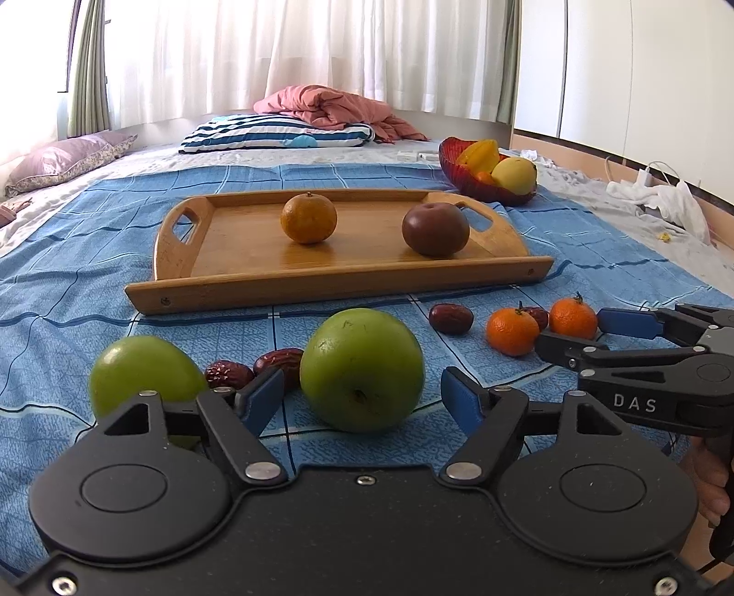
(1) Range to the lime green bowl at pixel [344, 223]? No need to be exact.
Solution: Lime green bowl not visible.
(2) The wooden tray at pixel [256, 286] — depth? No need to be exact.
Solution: About 236 millimetres.
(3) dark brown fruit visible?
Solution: Yes.
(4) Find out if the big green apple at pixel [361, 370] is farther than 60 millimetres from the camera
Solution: Yes.
